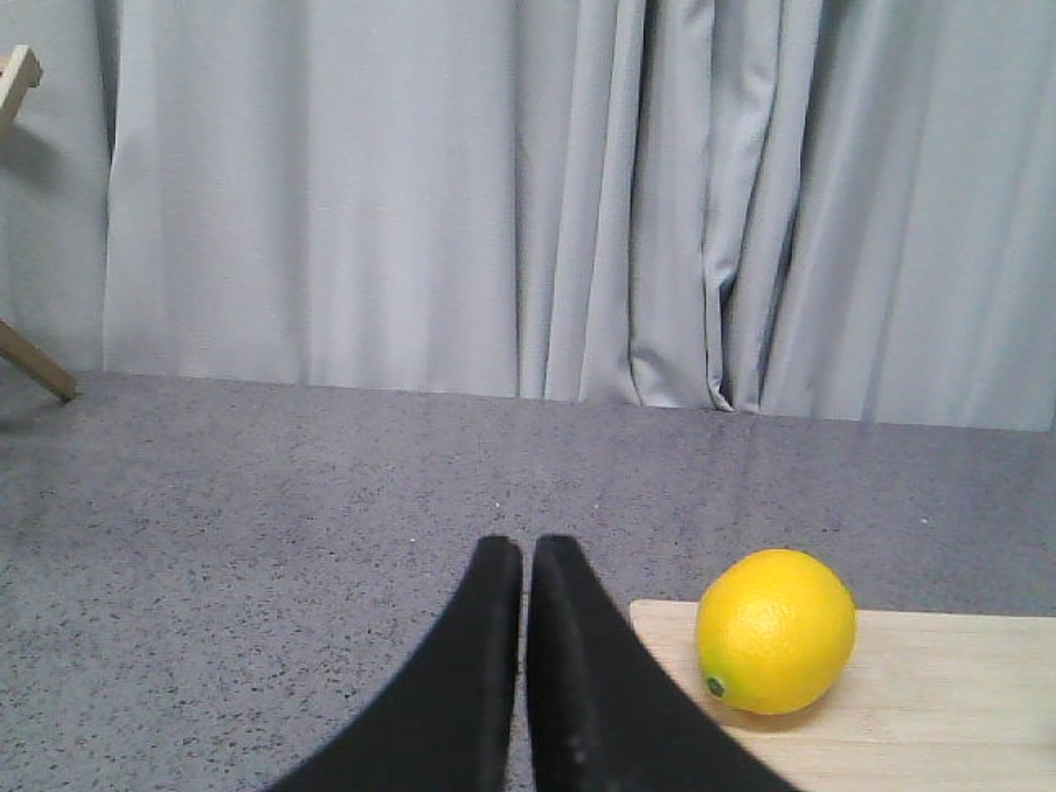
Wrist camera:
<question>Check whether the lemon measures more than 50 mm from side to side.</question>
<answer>Yes</answer>
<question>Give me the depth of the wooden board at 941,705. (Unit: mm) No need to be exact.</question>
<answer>402 mm</answer>
